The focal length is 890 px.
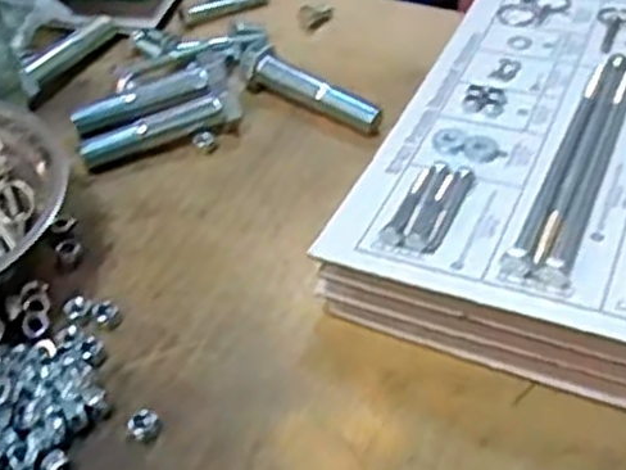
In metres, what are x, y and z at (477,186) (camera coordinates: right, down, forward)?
(0.104, -0.030, 0.566)

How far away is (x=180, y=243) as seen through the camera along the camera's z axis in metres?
0.607

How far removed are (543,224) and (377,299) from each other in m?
0.107

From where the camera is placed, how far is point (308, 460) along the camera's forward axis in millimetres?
484

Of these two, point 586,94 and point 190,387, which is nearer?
point 190,387

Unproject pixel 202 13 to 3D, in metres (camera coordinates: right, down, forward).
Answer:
(-0.103, -0.206, 0.826)

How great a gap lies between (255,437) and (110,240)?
19.3 cm

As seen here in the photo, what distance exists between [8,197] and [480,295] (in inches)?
13.07

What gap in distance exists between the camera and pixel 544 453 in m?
0.480

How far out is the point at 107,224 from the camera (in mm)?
625

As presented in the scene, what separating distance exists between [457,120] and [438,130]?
0.019 metres

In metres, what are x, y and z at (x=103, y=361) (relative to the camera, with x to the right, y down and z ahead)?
(-0.126, 0.076, 0.533)

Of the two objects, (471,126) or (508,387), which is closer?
(508,387)

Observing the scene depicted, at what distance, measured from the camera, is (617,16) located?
0.714m

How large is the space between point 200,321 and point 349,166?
18.4 cm

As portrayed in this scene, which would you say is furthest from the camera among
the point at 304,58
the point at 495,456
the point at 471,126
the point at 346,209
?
the point at 304,58

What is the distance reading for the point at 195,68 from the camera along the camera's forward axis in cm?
71.9

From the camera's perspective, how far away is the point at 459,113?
63.2cm

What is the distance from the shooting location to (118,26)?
800 millimetres

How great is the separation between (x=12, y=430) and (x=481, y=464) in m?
0.253

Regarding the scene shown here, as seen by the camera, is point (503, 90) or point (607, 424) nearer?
point (607, 424)

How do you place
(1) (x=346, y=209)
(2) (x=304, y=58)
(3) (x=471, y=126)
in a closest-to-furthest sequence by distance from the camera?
1. (1) (x=346, y=209)
2. (3) (x=471, y=126)
3. (2) (x=304, y=58)

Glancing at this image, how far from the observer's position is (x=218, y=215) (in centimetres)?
63.4
